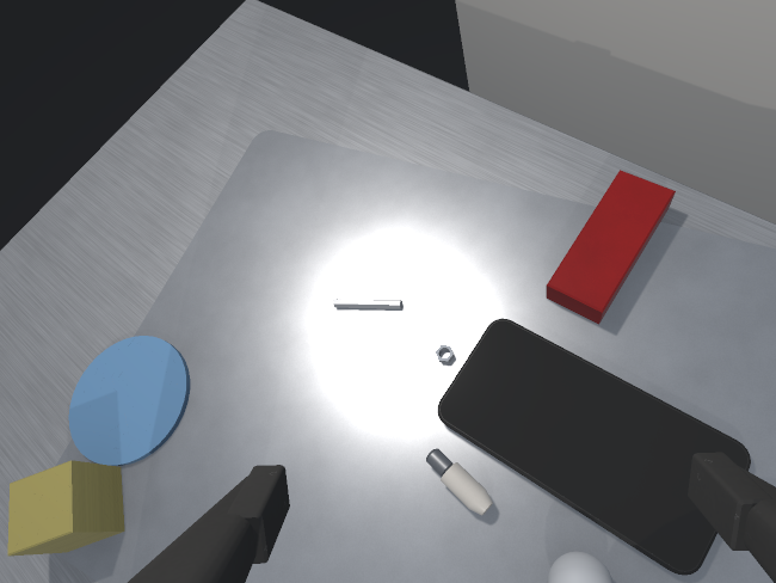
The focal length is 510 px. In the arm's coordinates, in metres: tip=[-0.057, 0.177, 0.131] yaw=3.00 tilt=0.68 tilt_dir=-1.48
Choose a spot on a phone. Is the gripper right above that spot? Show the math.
Phone: at (589, 440)
Spot straight below the gripper: (519, 508)
Gap right in the picture ≈ 0.040 m
Gap up in the picture ≈ 0.032 m
Picture right, in the arm's axes = (cos(yaw), sin(yaw)) = (cos(3.00), sin(3.00)) = (-0.990, 0.141)
Picture up, in the arm's axes = (-sin(yaw), cos(yaw)) = (-0.141, -0.990)
Move = gap right × picture right + gap up × picture up = 0.040 × (-0.990, 0.141) + 0.032 × (-0.141, -0.990) = (-0.044, -0.026) m
Target = tip + move = (-0.057, 0.177) + (-0.044, -0.026) = (-0.101, 0.151) m
Length of the move = √((-0.044)² + (-0.026)²) = 0.051 m
Lined up (within 0.02 m)? 0.051 ≥ 0.02, so no
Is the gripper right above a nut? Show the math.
Nut: at (442, 349)
Spot straight below the gripper: (519, 508)
Gap right in the picture ≈ -0.037 m
Gap up in the picture ≈ 0.091 m
Picture right, in the arm's axes = (cos(yaw), sin(yaw)) = (cos(3.00), sin(3.00)) = (-0.990, 0.141)
Picture up, in the arm's axes = (-sin(yaw), cos(yaw)) = (-0.141, -0.990)
Move = gap right × picture right + gap up × picture up = -0.037 × (-0.990, 0.141) + 0.091 × (-0.141, -0.990) = (0.024, -0.095) m
Target = tip + move = (-0.057, 0.177) + (0.024, -0.095) = (-0.033, 0.082) m
Length of the move = √(0.024² + (-0.095)²) = 0.098 m
Lined up (within 0.02 m)? 0.098 ≥ 0.02, so no
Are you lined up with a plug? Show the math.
Plug: at (460, 483)
Spot straight below the gripper: (519, 508)
Gap right in the picture ≈ -0.029 m
Gap up in the picture ≈ 0.013 m
Picture right, in the arm's axes = (cos(yaw), sin(yaw)) = (cos(3.00), sin(3.00)) = (-0.990, 0.141)
Picture up, in the arm's axes = (-sin(yaw), cos(yaw)) = (-0.141, -0.990)
Move = gap right × picture right + gap up × picture up = -0.029 × (-0.990, 0.141) + 0.013 × (-0.141, -0.990) = (0.027, -0.017) m
Target = tip + move = (-0.057, 0.177) + (0.027, -0.017) = (-0.030, 0.160) m
Length of the move = √(0.027² + (-0.017)²) = 0.032 m
Lined up (within 0.02 m)? 0.032 ≥ 0.02, so no
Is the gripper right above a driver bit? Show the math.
Driver bit: at (368, 304)
Spot straight below the gripper: (519, 508)
Gap right in the picture ≈ -0.082 m
Gap up in the picture ≈ 0.125 m
Picture right, in the arm's axes = (cos(yaw), sin(yaw)) = (cos(3.00), sin(3.00)) = (-0.990, 0.141)
Picture up, in the arm's axes = (-sin(yaw), cos(yaw)) = (-0.141, -0.990)
Move = gap right × picture right + gap up × picture up = -0.082 × (-0.990, 0.141) + 0.125 × (-0.141, -0.990) = (0.064, -0.135) m
Target = tip + move = (-0.057, 0.177) + (0.064, -0.135) = (0.007, 0.042) m
Length of the move = √(0.064² + (-0.135)²) = 0.149 m
Lined up (within 0.02 m)? 0.149 ≥ 0.02, so no
